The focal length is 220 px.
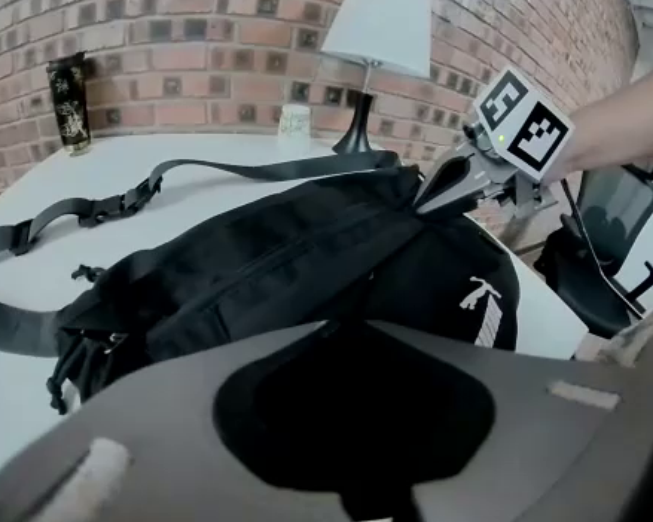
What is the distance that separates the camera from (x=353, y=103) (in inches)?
18.21

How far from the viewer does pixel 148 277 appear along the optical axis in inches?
4.80

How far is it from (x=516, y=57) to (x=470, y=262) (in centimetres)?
89.5

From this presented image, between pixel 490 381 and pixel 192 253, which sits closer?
pixel 490 381

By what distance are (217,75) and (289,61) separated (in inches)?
6.21

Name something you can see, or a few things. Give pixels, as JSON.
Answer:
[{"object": "office chair", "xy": [613, 226]}, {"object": "dark can", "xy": [70, 101]}]

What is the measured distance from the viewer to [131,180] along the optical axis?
9.95 inches

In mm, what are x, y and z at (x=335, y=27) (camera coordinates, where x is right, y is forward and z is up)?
(9, 247, 381)

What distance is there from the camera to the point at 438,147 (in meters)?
0.618

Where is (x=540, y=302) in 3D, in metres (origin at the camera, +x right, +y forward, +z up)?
(0.244, 0.201, -0.061)

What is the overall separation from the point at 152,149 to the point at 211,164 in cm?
22.3

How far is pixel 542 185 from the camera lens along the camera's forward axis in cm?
15.9

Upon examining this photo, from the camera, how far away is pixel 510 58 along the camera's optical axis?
41.8 centimetres

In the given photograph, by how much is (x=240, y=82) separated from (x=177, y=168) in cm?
25.9

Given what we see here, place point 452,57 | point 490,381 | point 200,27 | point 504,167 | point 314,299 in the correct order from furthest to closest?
1. point 452,57
2. point 200,27
3. point 504,167
4. point 314,299
5. point 490,381

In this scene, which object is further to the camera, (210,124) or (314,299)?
(210,124)

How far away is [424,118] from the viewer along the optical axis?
0.532 meters

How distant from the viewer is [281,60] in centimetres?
35.5
